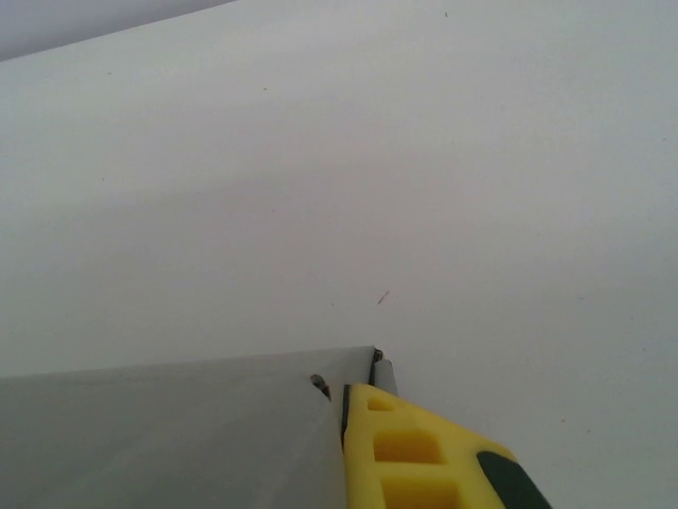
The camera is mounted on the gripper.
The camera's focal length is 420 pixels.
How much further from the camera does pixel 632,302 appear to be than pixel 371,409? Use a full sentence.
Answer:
The extra depth of pixel 632,302 over pixel 371,409 is 0.090m.
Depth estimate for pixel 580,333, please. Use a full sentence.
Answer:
Looking through the camera, pixel 580,333 is about 0.170m away.
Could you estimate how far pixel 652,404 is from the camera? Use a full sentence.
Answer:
The distance between the camera and pixel 652,404 comes out to 0.154m.
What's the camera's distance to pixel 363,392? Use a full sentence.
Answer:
Along the camera's viewing axis, pixel 363,392 is 0.086m out.
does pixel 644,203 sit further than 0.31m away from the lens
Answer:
no
